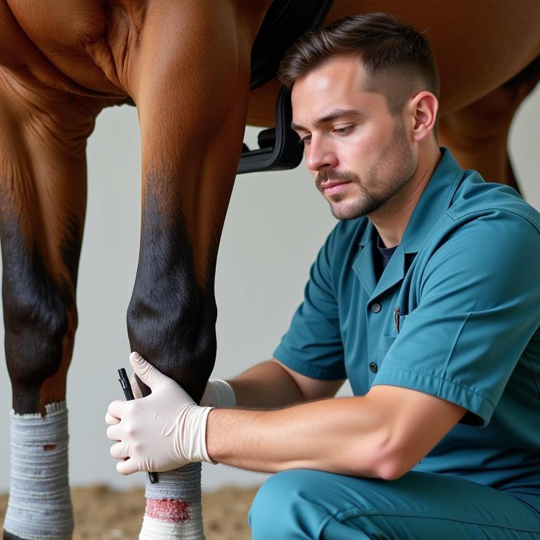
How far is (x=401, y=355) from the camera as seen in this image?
0.93m

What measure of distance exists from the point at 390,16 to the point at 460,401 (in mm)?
504

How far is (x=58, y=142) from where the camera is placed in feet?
4.28

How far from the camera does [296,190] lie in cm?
264

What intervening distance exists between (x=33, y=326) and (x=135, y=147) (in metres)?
1.35

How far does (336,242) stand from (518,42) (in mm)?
463

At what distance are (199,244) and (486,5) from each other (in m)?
0.64

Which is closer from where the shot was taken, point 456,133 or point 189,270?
point 189,270

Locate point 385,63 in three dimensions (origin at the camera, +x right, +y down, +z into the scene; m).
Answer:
(0.15, -0.26, 1.08)

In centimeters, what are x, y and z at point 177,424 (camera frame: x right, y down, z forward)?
(-11, 18, 98)

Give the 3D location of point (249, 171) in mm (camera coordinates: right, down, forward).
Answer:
(-30, -139, 1218)

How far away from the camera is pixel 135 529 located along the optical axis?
2.21 metres

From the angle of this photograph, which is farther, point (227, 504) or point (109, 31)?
point (227, 504)

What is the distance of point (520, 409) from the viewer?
105 centimetres

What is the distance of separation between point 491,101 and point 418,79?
2.72 ft

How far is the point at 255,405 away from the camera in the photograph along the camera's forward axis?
4.36 feet

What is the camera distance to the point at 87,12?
978 mm

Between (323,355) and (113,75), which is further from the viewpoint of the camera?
(323,355)

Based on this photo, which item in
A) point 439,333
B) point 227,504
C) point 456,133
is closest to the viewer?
point 439,333

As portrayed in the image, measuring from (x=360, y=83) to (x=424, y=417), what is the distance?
0.43 m

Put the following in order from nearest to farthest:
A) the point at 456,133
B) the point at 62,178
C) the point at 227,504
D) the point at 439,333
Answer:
the point at 439,333 < the point at 62,178 < the point at 456,133 < the point at 227,504

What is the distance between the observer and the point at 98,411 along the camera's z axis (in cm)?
259

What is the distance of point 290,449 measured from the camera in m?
0.95
